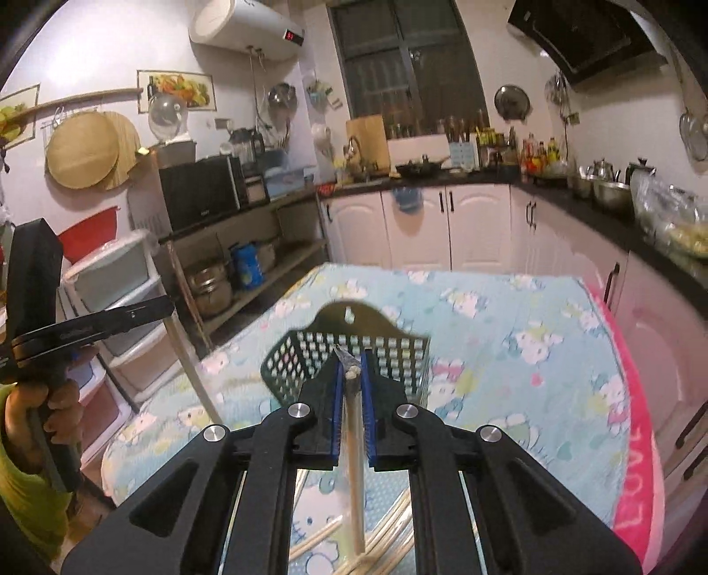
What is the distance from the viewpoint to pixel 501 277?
597 millimetres

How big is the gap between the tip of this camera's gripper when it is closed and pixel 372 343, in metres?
0.170

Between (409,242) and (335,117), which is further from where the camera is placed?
(335,117)

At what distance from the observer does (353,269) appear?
0.794 m

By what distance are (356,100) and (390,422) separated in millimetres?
2577

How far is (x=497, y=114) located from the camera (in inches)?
60.14

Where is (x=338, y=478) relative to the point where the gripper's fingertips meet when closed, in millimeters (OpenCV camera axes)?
(-16, 174, 122)

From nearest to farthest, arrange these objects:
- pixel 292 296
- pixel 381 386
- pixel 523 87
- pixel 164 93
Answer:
pixel 381 386 < pixel 292 296 < pixel 164 93 < pixel 523 87

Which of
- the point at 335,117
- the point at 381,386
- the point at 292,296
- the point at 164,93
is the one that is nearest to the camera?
the point at 381,386

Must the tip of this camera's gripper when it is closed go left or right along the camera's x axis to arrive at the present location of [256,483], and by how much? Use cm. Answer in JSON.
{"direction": "left", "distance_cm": 2.3}

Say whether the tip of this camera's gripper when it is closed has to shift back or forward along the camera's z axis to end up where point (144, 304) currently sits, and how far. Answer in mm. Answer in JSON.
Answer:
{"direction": "forward", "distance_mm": 38}

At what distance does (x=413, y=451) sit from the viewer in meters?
0.065

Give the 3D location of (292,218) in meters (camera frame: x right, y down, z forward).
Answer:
(-0.428, -0.524, 1.889)

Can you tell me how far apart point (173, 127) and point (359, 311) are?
140.0cm

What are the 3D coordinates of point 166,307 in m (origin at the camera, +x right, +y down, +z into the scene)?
(-0.152, 0.013, 0.185)

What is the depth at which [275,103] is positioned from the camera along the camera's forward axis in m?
1.648

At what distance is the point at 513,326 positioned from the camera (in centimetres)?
42.6

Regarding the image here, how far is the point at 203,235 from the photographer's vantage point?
0.928 metres

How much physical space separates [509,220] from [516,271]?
0.312m

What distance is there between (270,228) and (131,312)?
6.000ft

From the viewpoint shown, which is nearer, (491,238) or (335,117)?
(491,238)

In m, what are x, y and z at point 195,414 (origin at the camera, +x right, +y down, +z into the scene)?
(-0.255, 0.201, 0.356)

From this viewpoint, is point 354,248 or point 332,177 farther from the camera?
point 332,177

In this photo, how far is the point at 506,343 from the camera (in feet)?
1.285

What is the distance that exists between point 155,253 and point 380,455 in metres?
1.034

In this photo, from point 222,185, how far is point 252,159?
0.941ft

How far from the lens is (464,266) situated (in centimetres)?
167.6
